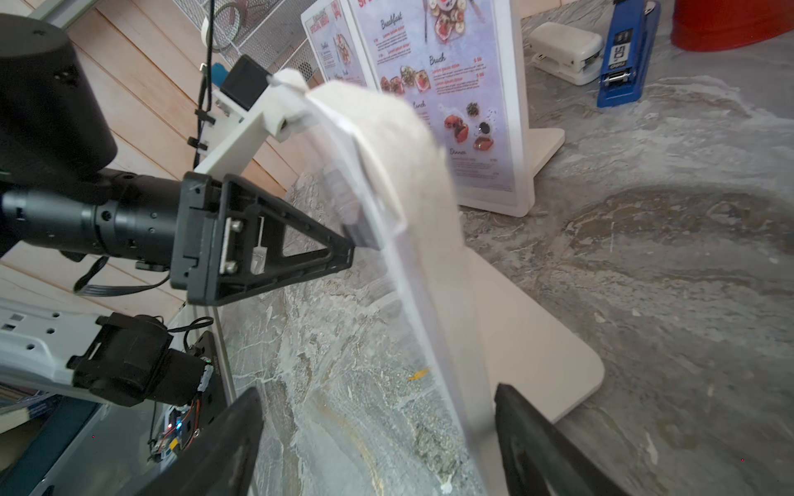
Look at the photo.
> How far forward must the end effector still travel before its fingertips draw level with the Dim Sum Inn menu @ (428, 40) (millimeters)? Just the number.
210
> Is the blue stapler beyond where the jaws end up after a 600 millimeters advance along their pointing direction?
no
> Is the gripper currently to the right of the blue stapler, so that it must move left?
no
> Say the move that gets the fingers lined up with the Dim Sum Inn menu @ (428, 40). Use millimeters. Just the number. Positive means right and down.
[37, -126]
